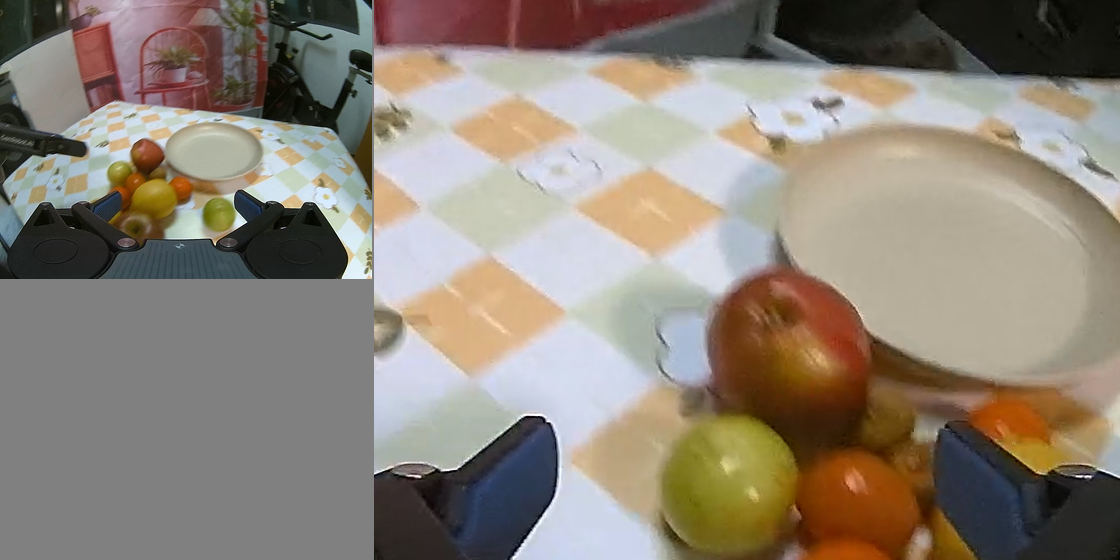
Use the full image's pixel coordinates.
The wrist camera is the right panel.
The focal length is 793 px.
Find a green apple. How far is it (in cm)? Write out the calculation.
Position in the image: (728, 483)
Opposite edges: (659, 482), (796, 494)
Size in pixels = sqrt((796 - 659)^2 + (494 - 482)^2) = 138 px
True size ≈ 4.6 cm
Depth = focal length * true size / size in pixels = 793 * 4.6 / 138 = 26.4 cm
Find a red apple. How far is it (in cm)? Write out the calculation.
Position in the image: (787, 358)
Opposite edges: (715, 307), (868, 404)
Size in pixels = sqrt((868 - 715)^2 + (404 - 307)^2) = 181 px
True size ≈ 6.6 cm
Depth = focal length * true size / size in pixels = 793 * 6.6 / 181 = 28.9 cm
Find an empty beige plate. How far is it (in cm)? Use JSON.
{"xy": [961, 251], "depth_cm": 40.1}
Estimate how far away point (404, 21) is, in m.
0.864
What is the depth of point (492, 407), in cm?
29.7
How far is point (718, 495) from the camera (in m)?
0.243
